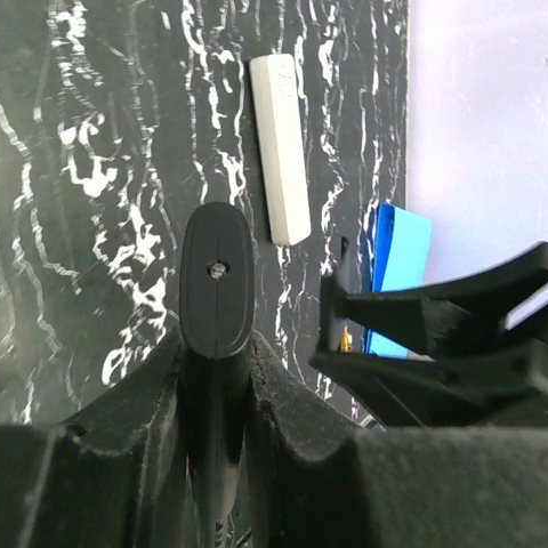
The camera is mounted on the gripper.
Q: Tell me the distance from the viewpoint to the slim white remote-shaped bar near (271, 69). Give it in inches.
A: 14.6
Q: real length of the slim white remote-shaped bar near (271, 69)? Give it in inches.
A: 5.8
